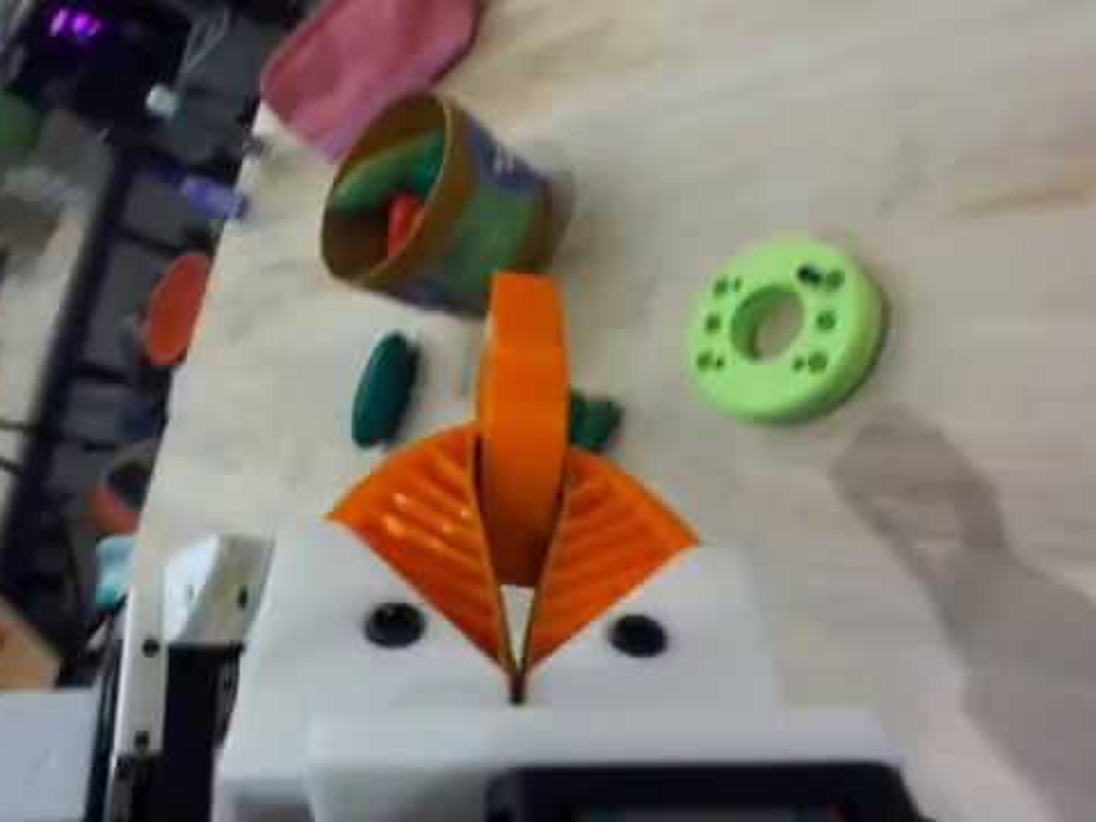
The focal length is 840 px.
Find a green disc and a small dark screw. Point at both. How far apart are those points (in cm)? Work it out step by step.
Green disc: at (786, 387), depth ≈ 36.1 cm
Small dark screw: at (645, 631), depth ≈ 12.4 cm
Gap across the image ≈ 11.2 cm
Depth gap = 36.1 - 12.4 = 23.7 cm
Total distance = sqrt(gap across the image^2 + depth gap^2) = sqrt(11.2^2 + 23.7^2) = 26.2 cm
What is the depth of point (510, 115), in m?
0.62
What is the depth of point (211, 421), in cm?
87.0
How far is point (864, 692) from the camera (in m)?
0.32
